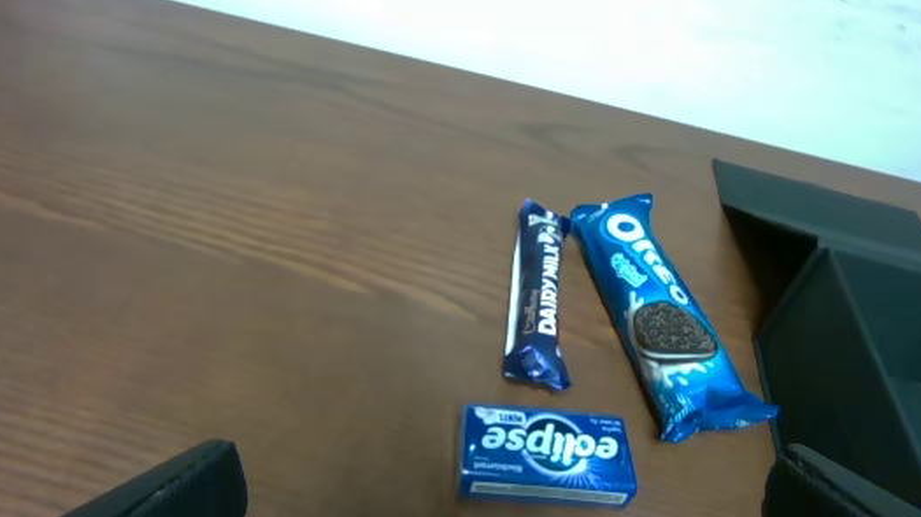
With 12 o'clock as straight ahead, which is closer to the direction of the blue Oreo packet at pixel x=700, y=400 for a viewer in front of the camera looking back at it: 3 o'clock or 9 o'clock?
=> 9 o'clock
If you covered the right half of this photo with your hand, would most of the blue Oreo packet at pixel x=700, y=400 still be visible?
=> no
